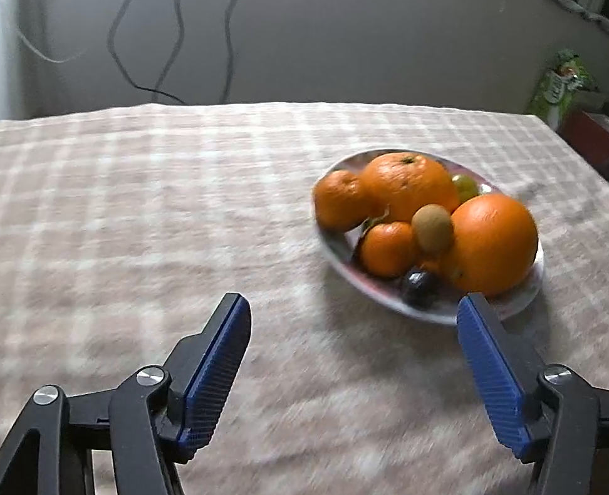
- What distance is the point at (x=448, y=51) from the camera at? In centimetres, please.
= 70.7
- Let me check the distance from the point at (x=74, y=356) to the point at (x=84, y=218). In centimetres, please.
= 11.5
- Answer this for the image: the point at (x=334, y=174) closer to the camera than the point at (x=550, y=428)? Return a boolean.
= false
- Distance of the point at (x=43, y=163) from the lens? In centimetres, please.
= 29.4
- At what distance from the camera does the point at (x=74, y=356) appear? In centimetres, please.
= 19.3
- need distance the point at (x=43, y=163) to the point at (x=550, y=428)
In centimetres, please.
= 39.1
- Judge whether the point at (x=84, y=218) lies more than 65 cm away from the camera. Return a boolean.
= false
